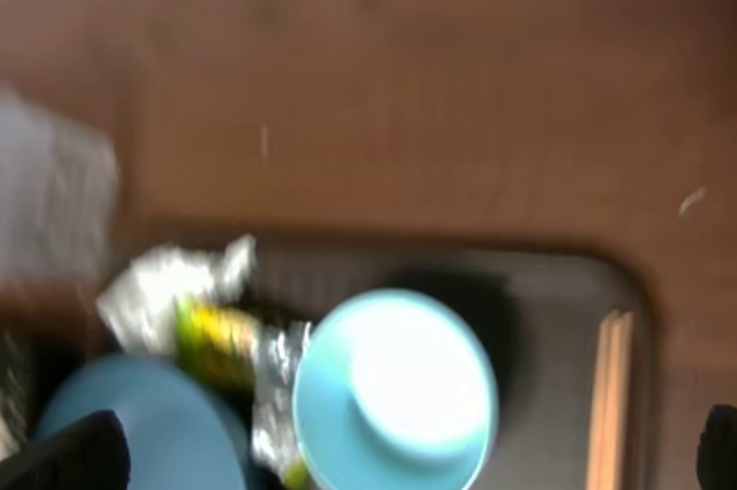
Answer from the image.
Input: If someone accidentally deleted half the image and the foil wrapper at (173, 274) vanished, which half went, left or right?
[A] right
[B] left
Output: B
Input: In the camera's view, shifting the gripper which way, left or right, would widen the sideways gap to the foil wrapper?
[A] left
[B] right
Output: B
